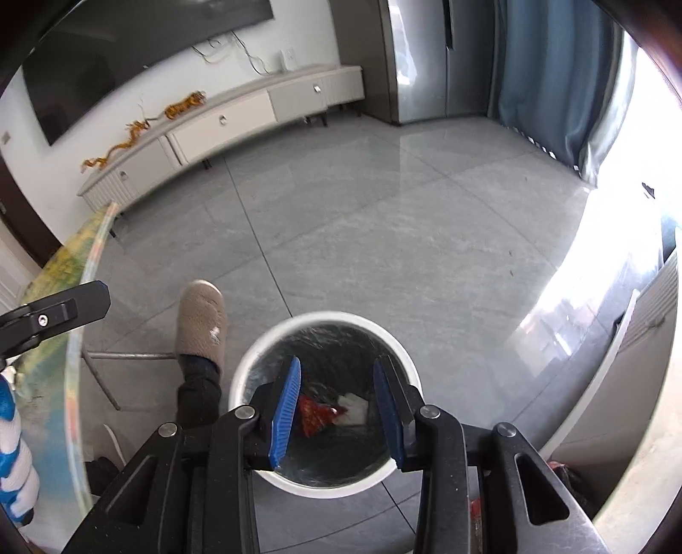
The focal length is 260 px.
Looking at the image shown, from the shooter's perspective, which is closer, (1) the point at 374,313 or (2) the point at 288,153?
(1) the point at 374,313

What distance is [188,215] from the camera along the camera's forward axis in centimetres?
111.8

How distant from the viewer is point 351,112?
160.9 centimetres

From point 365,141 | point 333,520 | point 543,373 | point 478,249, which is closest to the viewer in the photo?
point 333,520

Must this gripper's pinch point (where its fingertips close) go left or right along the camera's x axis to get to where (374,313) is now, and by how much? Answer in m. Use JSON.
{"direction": "right", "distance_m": 0.101}

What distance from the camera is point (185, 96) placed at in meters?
1.013

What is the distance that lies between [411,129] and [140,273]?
5.524 ft

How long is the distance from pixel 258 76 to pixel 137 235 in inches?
47.85

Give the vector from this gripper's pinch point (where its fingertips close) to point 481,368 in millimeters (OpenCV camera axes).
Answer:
(355, 141, 429)

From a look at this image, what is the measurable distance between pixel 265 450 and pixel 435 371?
58.8 centimetres

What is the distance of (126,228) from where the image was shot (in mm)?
1221

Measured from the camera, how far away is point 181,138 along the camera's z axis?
1.038 meters

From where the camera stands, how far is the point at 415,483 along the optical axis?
1.439 ft

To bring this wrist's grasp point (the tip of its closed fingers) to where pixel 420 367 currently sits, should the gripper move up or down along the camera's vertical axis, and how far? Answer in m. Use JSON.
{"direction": "down", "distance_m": 0.134}

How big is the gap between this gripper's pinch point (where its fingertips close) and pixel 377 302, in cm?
58.6

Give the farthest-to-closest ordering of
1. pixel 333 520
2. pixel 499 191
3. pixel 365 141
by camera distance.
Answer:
pixel 365 141 > pixel 499 191 > pixel 333 520

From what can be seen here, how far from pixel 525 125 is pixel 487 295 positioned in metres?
1.576

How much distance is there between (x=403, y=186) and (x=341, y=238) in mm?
383

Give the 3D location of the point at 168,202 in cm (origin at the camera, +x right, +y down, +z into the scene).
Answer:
(-100.2, -56.2, 126.5)

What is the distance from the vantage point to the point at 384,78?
1.127 meters

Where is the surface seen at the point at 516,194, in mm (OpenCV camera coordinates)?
(799, -451, 899)

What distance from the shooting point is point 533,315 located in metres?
0.604

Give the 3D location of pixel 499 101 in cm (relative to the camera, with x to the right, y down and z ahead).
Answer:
(117.7, -140.0, 121.3)

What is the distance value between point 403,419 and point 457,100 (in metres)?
1.926

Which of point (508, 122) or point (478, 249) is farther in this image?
point (508, 122)

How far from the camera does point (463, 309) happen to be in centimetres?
65.5

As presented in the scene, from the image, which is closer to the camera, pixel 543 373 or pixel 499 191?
pixel 543 373
